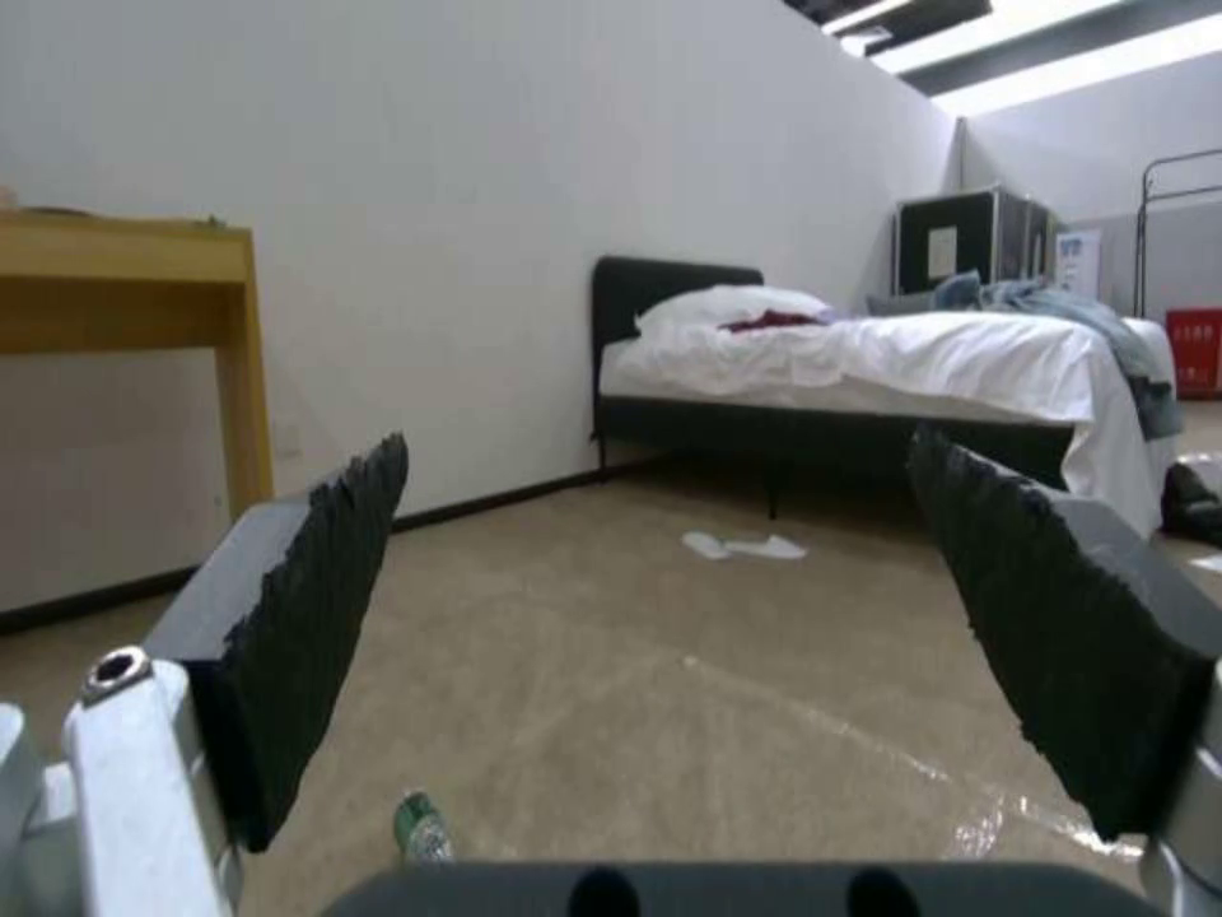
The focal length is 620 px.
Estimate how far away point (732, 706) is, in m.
1.22
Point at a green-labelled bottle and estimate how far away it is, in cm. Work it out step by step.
Position in the image: (419, 828)
Edges: (395, 837), (445, 822)
Size in pixels = sqrt((445 - 395)^2 + (837 - 822)^2) = 52 px
Physical size ≈ 6.9 cm
Distance = focal length * physical size / size in pixels = 620 * 6.9 / 52 = 82.3 cm
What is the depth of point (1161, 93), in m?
4.79
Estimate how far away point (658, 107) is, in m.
3.17
